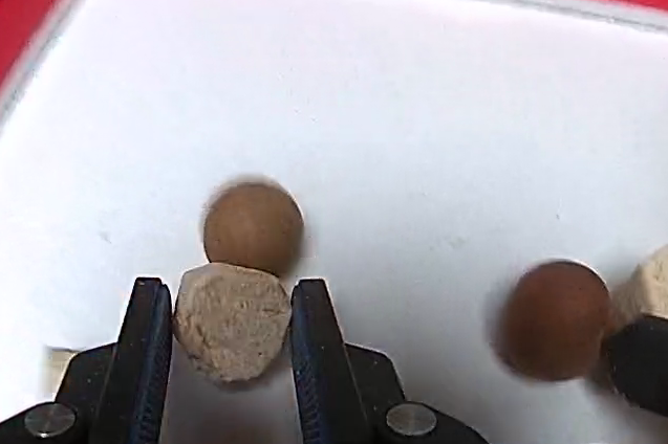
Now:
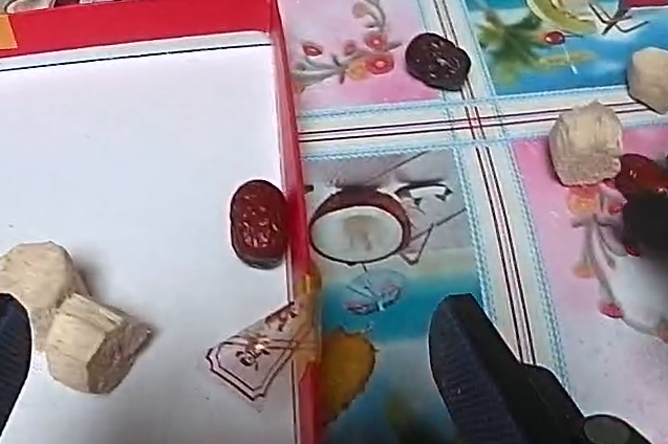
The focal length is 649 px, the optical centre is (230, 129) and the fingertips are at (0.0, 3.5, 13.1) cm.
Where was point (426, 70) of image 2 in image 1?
out of view
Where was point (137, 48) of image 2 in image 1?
[646, 16]
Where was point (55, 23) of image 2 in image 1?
out of view
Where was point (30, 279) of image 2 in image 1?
out of view
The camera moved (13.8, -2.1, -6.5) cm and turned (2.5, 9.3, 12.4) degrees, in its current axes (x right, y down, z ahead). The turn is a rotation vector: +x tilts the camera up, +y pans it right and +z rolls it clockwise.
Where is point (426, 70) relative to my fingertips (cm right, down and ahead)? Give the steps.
Match in image 1: out of view, so can't triangulate
Depth ≈ 23.8 cm
Right of the camera ≈ 7.5 cm
Down from the camera ≈ -2.2 cm
Offset = (right, down, depth) − fingertips = (7.5, -2.2, 23.8) − (0.0, 3.5, 13.1) = (7.5, -5.7, 10.7) cm
Would the fingertips close on that exact spot? no
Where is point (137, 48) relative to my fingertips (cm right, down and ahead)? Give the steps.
Match in image 1: (646, 16)
Lens distortion: too large to triangulate
Depth ≈ 26.9 cm
Right of the camera = (x − centre x) × depth ÷ focal length = (137 − 230) × 26.9 ÷ 649 = -3.9 cm
Down from the camera = (y − centre y) × depth ÷ focal length = (48 − 129) × 26.9 ÷ 649 = -3.4 cm
Offset = (right, down, depth) − fingertips = (-3.9, -3.4, 26.9) − (0.0, 3.5, 13.1) = (-3.9, -6.9, 13.8) cm
Would the fingertips close on that exact spot? no
